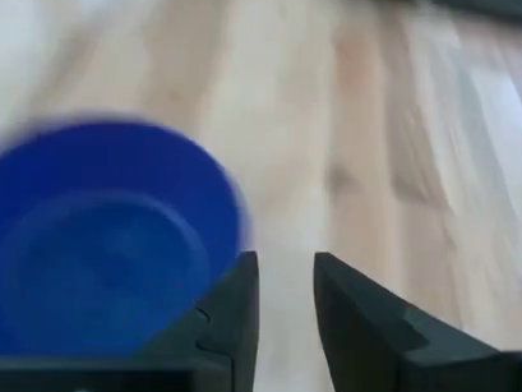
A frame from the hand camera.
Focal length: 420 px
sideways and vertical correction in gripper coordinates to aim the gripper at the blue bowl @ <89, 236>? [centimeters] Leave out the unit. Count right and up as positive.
-8.7, -3.4
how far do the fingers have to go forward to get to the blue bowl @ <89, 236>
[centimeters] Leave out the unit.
8.5
